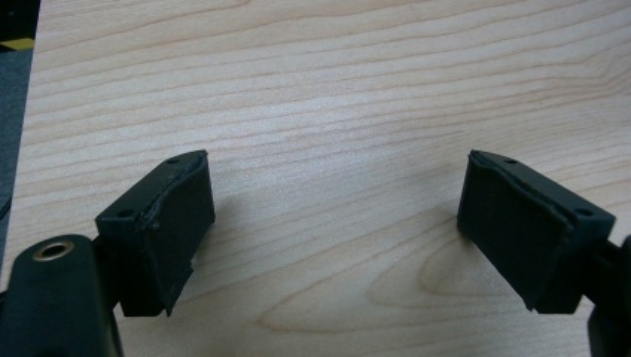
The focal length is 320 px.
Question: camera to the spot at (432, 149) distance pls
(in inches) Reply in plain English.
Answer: Approximately 5.3 inches.

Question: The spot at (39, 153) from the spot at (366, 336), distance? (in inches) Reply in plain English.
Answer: Straight line: 5.7 inches.

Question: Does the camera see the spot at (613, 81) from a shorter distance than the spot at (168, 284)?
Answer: No.

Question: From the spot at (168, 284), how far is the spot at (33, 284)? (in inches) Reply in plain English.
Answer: Roughly 1.0 inches.

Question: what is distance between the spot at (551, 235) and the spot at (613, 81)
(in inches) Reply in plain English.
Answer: That's roughly 5.2 inches.

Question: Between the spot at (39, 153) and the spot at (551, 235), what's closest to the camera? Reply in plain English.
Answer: That's the spot at (551, 235).

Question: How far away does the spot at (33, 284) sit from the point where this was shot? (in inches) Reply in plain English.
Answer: I'd say 2.1 inches.

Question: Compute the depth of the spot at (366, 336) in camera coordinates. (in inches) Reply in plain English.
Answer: It's about 4.2 inches away.

